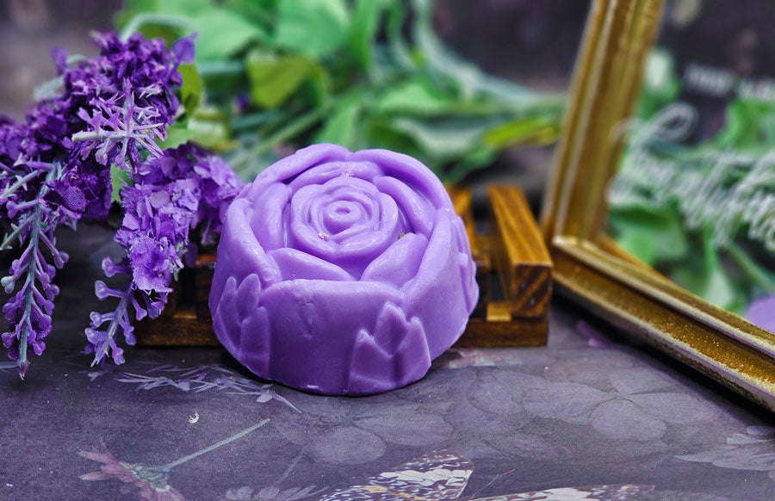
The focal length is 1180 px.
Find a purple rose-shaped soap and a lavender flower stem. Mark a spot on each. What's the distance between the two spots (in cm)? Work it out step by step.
Purple rose-shaped soap: at (341, 271), depth ≈ 30.7 cm
Lavender flower stem: at (28, 290), depth ≈ 30.1 cm
Offset in the image plane ≈ 8.0 cm
Depth offset = 30.7 - 30.1 = 0.6 cm
Distance = √(offset in the image plane² + depth offset²) = √(8.0² + 0.6²) = 8.0 cm
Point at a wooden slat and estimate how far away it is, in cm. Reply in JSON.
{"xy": [521, 253], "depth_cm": 35.6}
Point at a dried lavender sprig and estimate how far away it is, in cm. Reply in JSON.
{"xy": [161, 231], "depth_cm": 30.9}
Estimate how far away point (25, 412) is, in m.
0.301
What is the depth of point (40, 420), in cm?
29.9
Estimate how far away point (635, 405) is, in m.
0.318
